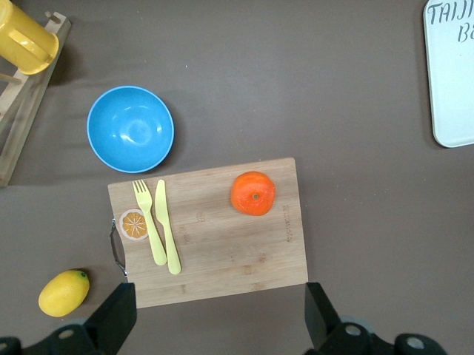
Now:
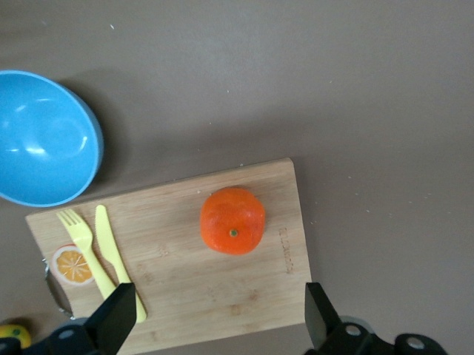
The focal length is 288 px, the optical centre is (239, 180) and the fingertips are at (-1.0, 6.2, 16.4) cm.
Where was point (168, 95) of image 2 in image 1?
[216, 110]
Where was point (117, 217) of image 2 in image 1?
[171, 189]
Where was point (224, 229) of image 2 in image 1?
[249, 193]
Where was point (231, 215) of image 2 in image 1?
[254, 185]
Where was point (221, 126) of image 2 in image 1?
[248, 132]
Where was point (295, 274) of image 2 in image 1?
[293, 243]
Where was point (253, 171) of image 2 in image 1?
[268, 163]
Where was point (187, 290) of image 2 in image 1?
[213, 250]
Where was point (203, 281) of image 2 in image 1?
[226, 244]
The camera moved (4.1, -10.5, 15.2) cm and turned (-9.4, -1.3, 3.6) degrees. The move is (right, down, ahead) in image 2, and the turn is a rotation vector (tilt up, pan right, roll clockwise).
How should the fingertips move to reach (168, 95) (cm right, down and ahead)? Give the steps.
In image 1: (216, 110)
Lens distortion: small
Without the rotation = (216, 110) rotated by (9.4, 1.3, -3.6) degrees = (215, 59)
Disparity in x = 215 - 168 = 47 px
Pixels from centre = 215 - 239 = -24 px
Depth = (focal length × move right - pixels from centre × move ahead) / disparity = (288 × 4.1 - (-24) × 15.2) / 47 = (1180.8 - (-364.8)) / 47 = 1545.6 / 47 = 32.9 cm
Right of the camera = (x - centre x) × depth / focal length = (168 - 239) × 32.9 / 288 = -8.1 cm
Down from the camera = (y - centre y) × depth / focal length = (95 - 180) × 32.9 / 288 = -9.7 cm
Offset = (right, down, depth) - fingertips = (-8.1, -9.7, 32.9) - (-1.0, 6.2, 16.4) = (-7.1, -15.9, 16.5) cm
Between the fingers? no
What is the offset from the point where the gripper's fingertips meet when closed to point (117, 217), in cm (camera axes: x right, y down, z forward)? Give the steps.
In image 1: (171, 189)
Lens distortion: small
Without the rotation = (171, 189) rotated by (9.4, 1.3, -3.6) degrees = (177, 146)
Disparity in y = 146 - 217 = -71 px
Pixels from centre = 146 - 180 = -34 px
Depth = (focal length × move down - pixels from centre × move ahead) / disparity = (288 × (-10.5) - (-34) × 15.2) / (-71) = (-3024 - (-516.8)) / (-71) = -2507.2 / (-71) = 35.3 cm
Right of the camera = (x - centre x) × depth / focal length = (117 - 239) × 35.3 / 288 = -15.0 cm
Down from the camera = (y - centre y) × depth / focal length = (217 - 180) × 35.3 / 288 = 4.5 cm
Offset = (right, down, depth) - fingertips = (-15.0, 4.5, 35.3) - (-1.0, 6.2, 16.4) = (-14.0, -1.7, 18.9) cm
Between the fingers? no
